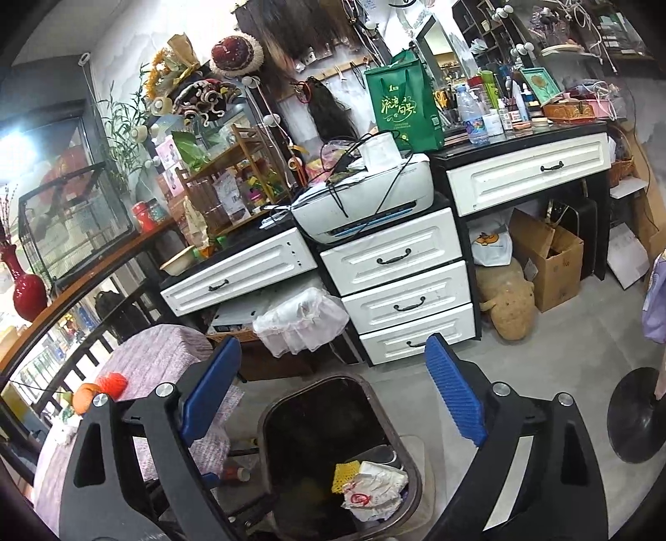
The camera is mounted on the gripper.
I need the actual distance from the spot at pixel (225, 328) to the bin at pixel (375, 400), not the on-screen one. Give it in cm. No need to be exact. Answer "n/a" if you can't see it.
Answer: 96 cm
Find the distance between the spot at pixel (140, 221) and the camera. Give it in cm. No need to be exact.
Answer: 103 cm
